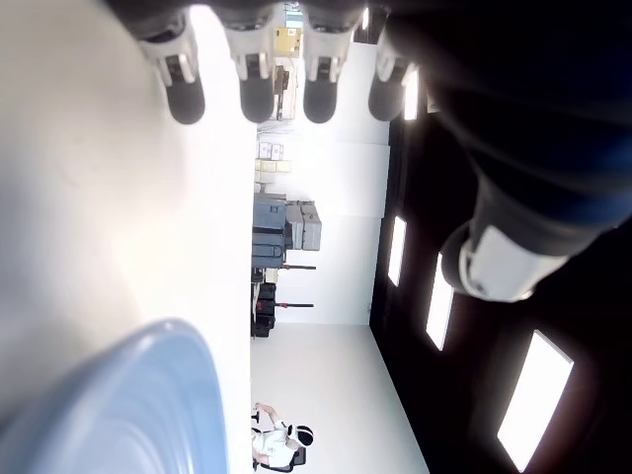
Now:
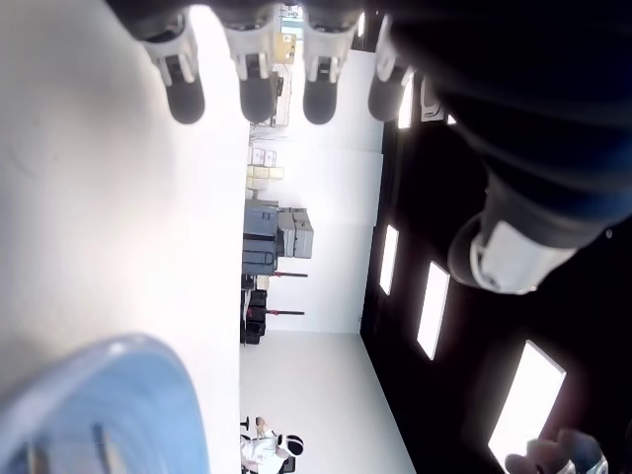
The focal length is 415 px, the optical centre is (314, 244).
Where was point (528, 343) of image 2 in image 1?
[536, 332]
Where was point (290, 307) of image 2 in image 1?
[300, 300]
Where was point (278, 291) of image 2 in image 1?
[287, 284]
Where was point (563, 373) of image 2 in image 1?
[571, 363]
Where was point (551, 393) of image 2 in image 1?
[559, 383]
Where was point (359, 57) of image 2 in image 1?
[363, 52]
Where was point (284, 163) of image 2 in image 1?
[291, 156]
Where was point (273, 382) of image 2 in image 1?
[283, 375]
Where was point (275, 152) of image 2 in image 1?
[282, 146]
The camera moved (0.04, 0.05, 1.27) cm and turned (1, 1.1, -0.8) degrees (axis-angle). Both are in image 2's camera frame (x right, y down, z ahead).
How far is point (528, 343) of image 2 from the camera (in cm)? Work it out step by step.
In image 1: (536, 332)
Lens distortion: too large to triangulate
Estimated depth ~ 210.4 cm
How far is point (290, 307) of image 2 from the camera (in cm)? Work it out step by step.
In image 1: (300, 300)
Lens distortion: small
Without the rotation = (300, 300) rotated by (-1, -1.1, 0.8) degrees = (291, 307)
Shift in x = 291 - 290 = 1 px, too small to triangulate
Estimated depth ~ 435.9 cm
